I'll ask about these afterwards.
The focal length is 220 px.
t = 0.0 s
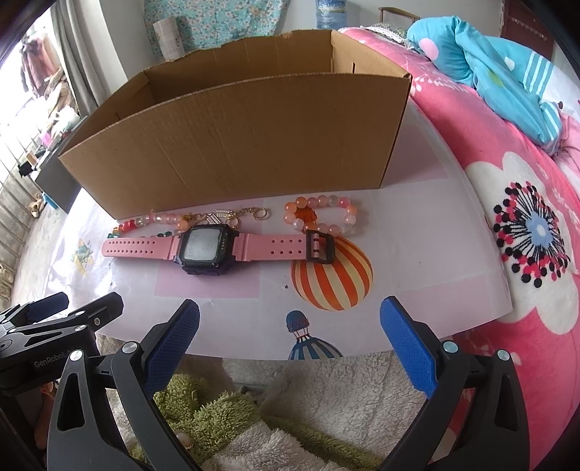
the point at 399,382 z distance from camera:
5.6 in.
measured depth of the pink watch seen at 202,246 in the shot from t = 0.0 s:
6.3 in.
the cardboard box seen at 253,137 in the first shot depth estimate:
5.4 in.
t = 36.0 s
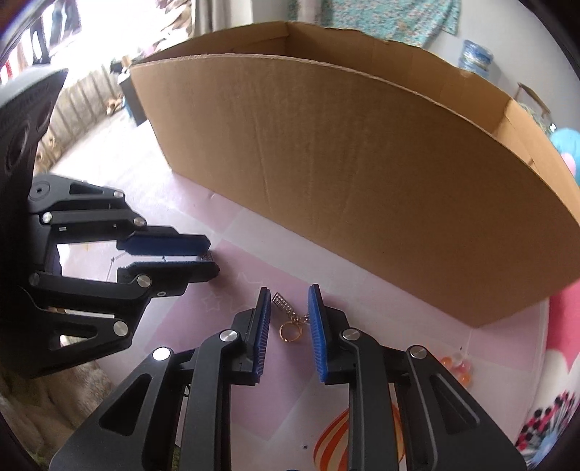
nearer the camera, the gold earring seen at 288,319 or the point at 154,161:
The gold earring seen at 288,319.
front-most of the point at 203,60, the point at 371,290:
The point at 203,60.
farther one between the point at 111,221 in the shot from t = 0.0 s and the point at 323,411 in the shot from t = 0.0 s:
The point at 111,221 in the shot from t = 0.0 s.
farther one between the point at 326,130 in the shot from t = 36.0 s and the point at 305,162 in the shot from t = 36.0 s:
The point at 305,162 in the shot from t = 36.0 s.
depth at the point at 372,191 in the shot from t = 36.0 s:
3.3 in.
